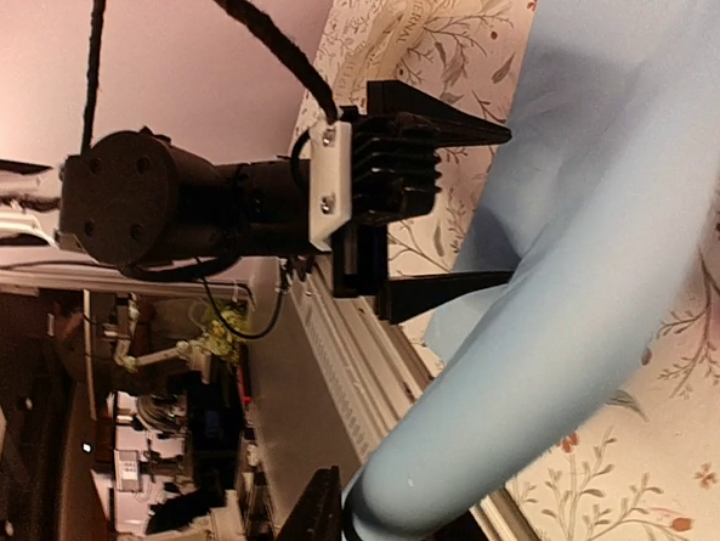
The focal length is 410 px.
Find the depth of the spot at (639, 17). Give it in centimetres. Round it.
15
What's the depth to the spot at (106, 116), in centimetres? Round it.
60
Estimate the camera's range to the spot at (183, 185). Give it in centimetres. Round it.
15
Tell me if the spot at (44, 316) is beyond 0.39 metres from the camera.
yes
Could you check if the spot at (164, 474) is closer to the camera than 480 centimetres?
yes
